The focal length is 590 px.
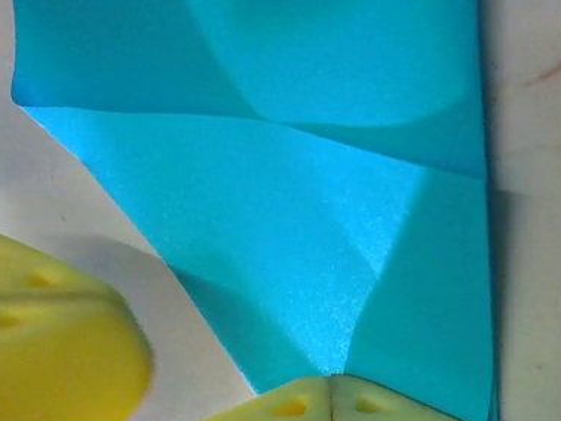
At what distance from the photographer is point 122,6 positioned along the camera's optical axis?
9.3 centimetres

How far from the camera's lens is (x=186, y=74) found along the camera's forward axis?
0.088m

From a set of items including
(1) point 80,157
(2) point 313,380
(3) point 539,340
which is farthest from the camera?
(1) point 80,157

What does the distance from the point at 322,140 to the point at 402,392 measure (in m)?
0.037

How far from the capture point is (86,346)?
0.078 meters

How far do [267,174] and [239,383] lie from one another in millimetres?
50

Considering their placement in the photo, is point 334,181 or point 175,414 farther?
point 175,414

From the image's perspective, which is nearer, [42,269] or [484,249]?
[484,249]

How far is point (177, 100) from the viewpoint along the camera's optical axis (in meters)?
0.092

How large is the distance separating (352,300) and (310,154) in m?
0.021

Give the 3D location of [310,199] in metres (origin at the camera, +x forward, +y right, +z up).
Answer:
(0.080, 0.004, 0.002)

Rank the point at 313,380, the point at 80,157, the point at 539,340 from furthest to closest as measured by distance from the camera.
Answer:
the point at 80,157
the point at 313,380
the point at 539,340

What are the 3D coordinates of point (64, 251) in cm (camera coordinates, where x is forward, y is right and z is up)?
(15.1, -5.4, -1.0)

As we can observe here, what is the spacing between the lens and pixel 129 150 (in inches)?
4.24

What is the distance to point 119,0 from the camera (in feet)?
0.306

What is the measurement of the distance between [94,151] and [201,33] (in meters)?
0.045

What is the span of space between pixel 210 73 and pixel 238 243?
28mm

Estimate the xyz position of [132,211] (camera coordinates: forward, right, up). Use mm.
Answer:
(115, -28, 0)

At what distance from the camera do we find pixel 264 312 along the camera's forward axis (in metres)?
0.097

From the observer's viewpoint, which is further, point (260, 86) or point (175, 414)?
point (175, 414)

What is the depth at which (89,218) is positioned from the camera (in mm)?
134

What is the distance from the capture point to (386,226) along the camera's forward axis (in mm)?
72

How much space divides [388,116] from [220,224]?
0.040 meters
